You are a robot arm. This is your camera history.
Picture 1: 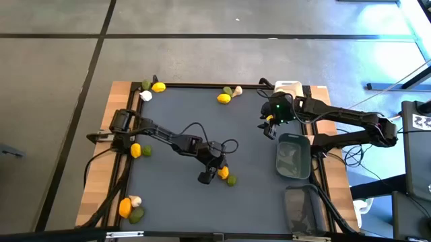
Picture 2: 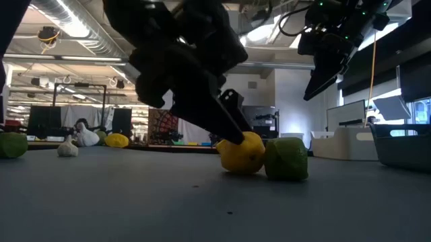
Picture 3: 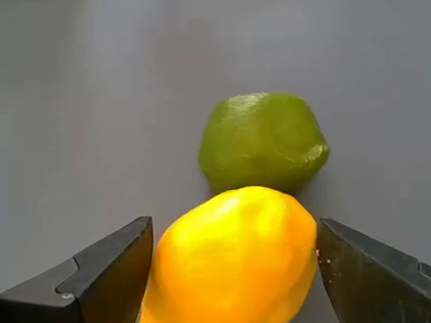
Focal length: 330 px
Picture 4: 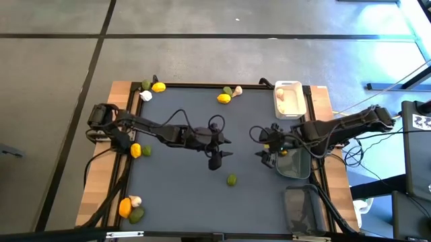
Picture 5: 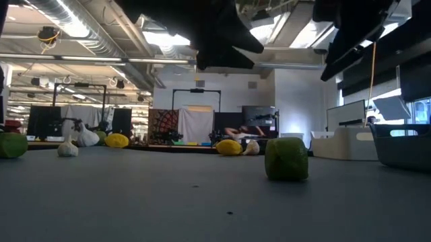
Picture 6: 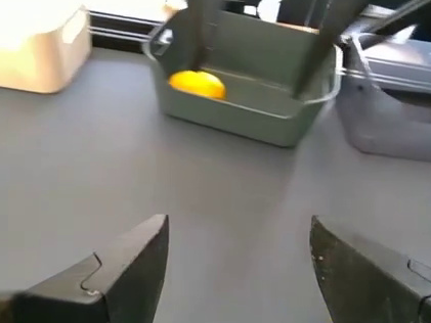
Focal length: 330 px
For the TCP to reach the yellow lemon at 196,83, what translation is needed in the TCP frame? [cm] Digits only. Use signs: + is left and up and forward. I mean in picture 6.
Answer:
(+2.3, +2.4, +28.5)
